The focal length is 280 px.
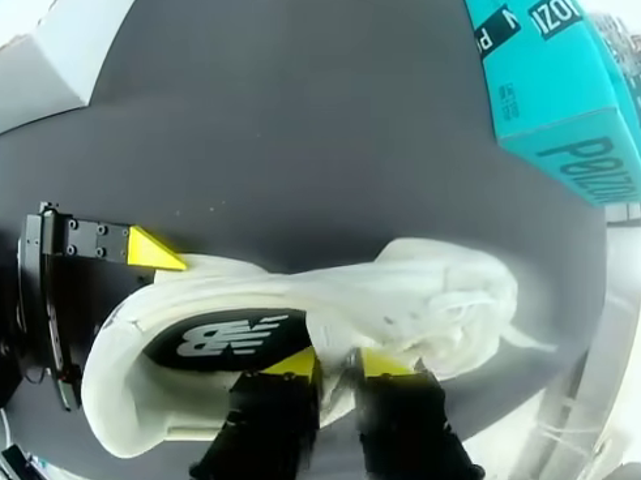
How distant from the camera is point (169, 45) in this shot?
16.0 cm

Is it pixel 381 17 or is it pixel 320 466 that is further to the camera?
pixel 381 17

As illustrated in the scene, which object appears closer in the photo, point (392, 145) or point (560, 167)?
point (392, 145)

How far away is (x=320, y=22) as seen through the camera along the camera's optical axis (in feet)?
0.64

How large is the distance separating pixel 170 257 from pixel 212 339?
0.05 m

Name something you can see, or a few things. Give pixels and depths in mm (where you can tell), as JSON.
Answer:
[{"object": "tongue", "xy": [371, 308]}, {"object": "dark insole", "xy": [223, 341], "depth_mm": 132}]

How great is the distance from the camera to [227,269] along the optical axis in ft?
0.55

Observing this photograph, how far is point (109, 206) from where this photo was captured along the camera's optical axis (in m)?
0.15

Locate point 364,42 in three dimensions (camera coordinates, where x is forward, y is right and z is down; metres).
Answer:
(0.208, 0.037, -0.186)

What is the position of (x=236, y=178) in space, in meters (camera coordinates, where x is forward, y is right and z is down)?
(0.179, -0.057, -0.042)

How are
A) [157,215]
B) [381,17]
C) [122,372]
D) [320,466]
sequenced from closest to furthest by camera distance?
[122,372] < [157,215] < [320,466] < [381,17]

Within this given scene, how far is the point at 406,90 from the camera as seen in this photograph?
0.22 metres

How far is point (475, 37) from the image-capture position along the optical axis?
251mm

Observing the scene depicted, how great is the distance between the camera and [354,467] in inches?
7.85

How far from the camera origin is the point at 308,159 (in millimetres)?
193

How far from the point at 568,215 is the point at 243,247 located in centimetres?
46.5

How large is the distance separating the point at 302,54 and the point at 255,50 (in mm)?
39

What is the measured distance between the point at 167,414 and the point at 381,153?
0.722 ft
